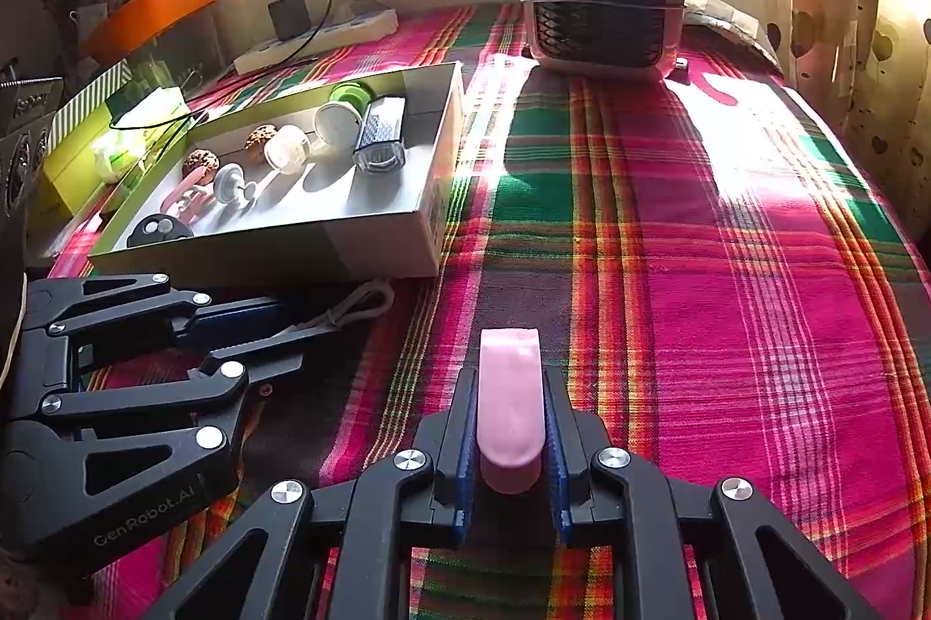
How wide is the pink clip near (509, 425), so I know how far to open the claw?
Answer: Approximately 17 mm
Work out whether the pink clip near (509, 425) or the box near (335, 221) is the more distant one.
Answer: The box
